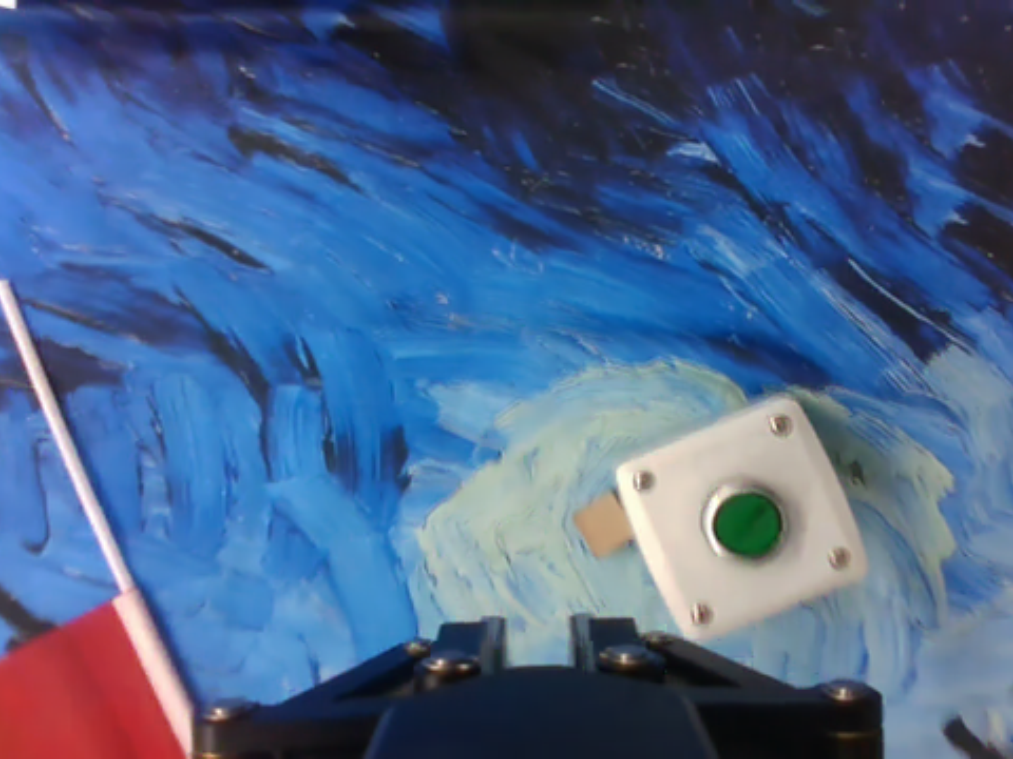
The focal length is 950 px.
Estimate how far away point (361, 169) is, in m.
0.40
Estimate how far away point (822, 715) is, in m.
0.12
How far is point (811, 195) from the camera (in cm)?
39.6
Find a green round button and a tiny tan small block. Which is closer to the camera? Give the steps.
Green round button: pixel (748, 519), depth ≈ 31.4 cm
Tiny tan small block: pixel (602, 519), depth ≈ 39.2 cm
Compare the depths: 31.4 < 39.2
Closer to the camera: green round button
